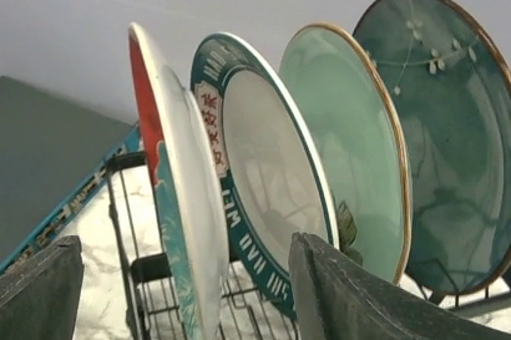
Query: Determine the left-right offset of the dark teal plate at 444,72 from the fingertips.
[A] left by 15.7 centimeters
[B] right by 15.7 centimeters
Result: B
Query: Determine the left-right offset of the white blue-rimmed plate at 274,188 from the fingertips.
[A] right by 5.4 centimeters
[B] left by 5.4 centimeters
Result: A
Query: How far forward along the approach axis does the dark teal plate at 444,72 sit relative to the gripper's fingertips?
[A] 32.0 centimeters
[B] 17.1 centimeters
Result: B
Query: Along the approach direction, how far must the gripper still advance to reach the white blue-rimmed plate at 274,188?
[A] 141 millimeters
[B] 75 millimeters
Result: A
